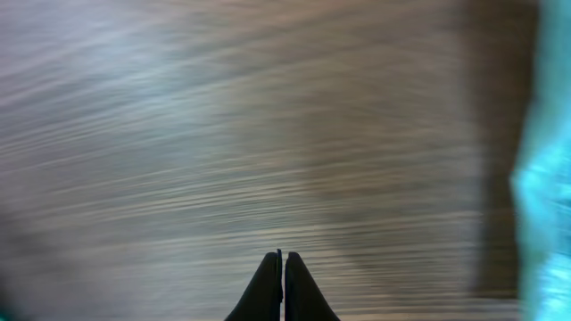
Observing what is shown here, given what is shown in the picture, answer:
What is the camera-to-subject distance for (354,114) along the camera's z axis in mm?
106

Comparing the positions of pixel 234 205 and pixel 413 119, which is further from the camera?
pixel 234 205

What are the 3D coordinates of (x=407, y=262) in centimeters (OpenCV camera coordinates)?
(5.1, 4.2, 11.8)

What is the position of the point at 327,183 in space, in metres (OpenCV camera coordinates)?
(0.018, 0.009, 0.115)

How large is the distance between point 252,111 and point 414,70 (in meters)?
0.06

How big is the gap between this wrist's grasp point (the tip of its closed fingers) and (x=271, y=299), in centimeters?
3.1

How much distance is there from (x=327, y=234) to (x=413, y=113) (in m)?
0.06

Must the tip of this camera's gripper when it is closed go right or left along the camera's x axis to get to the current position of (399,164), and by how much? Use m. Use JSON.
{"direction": "right", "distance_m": 0.044}

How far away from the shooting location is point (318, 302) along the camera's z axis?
0.06 meters

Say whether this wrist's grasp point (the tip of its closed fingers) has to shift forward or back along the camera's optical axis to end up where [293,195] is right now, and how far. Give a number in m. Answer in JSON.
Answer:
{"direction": "forward", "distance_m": 0.025}

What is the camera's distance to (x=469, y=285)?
0.12m

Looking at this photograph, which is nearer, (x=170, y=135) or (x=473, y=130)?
(x=473, y=130)

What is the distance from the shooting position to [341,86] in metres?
0.10

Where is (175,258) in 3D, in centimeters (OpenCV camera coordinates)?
(-5.2, 4.8, 14.1)

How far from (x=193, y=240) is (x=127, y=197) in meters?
0.04

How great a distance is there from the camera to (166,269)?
0.471ft

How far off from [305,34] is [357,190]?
6.1cm

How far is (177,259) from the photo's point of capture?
0.14 m

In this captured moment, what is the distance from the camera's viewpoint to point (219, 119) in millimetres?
116

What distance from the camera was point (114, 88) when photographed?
12.2cm

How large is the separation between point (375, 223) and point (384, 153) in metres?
0.03

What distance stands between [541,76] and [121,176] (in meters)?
0.17

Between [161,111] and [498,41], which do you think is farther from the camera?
[161,111]

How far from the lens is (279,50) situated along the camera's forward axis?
0.344 ft

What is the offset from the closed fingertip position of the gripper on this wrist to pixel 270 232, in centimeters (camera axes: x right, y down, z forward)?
(-0.5, -0.3, 3.2)
